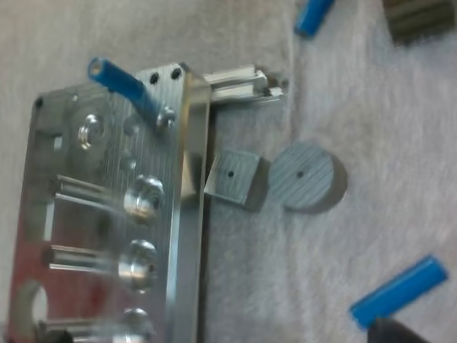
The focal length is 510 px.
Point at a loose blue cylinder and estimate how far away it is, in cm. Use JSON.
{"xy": [406, 290], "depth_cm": 32.7}
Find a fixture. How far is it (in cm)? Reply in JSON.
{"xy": [111, 230], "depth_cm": 41.8}
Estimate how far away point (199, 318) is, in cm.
42.4
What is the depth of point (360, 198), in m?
0.368
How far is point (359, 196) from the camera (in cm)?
36.9
